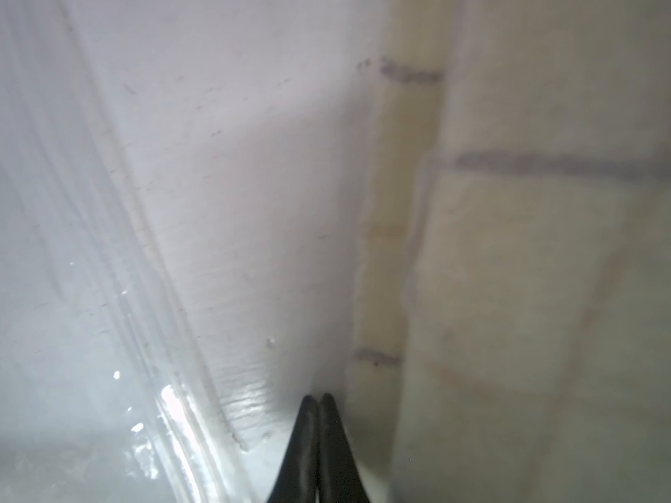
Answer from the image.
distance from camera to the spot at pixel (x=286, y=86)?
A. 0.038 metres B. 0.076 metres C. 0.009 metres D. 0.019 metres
B
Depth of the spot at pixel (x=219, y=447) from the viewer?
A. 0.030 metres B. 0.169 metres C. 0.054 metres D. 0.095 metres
D
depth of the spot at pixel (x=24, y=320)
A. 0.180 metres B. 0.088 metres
B
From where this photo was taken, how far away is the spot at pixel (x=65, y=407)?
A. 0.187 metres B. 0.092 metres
B
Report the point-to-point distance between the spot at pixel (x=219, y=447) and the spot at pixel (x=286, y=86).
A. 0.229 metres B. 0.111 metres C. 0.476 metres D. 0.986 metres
B
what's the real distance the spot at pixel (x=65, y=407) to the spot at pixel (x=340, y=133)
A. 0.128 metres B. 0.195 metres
A
